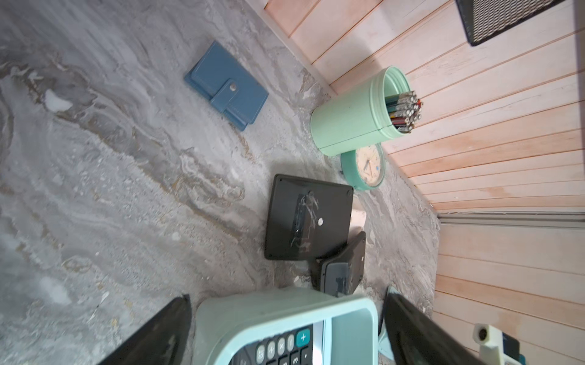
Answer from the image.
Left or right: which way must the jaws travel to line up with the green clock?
right
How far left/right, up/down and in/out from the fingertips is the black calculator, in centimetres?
right by 0.0, down by 18.1, forward by 7.2
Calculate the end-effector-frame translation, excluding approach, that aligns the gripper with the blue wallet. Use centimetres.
left by 9.9, up by 8.7
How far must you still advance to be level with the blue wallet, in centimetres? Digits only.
26.7
